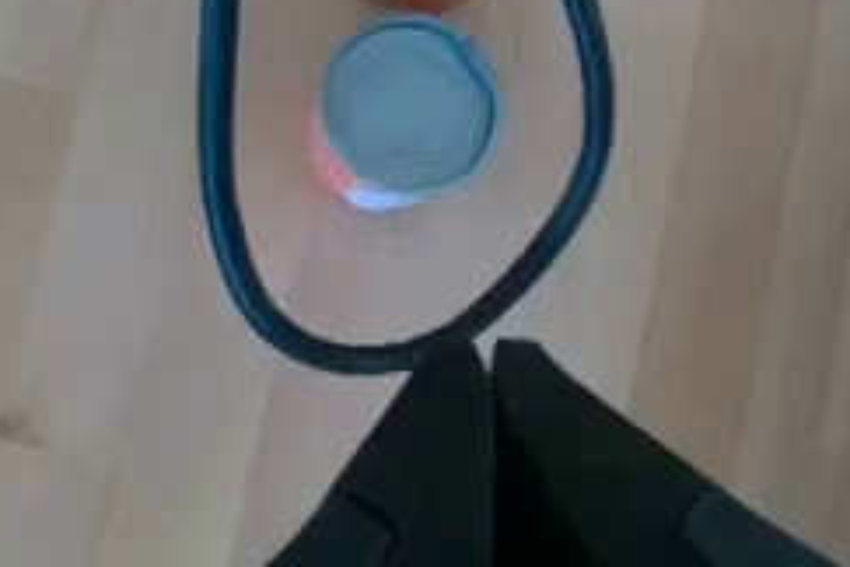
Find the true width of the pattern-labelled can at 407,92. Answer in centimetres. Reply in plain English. To grasp the pattern-labelled can at 407,92, the gripper must open about 6.5 centimetres.
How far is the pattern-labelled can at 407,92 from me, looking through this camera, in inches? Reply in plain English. In this image, the depth of the pattern-labelled can at 407,92 is roughly 15.6 inches.
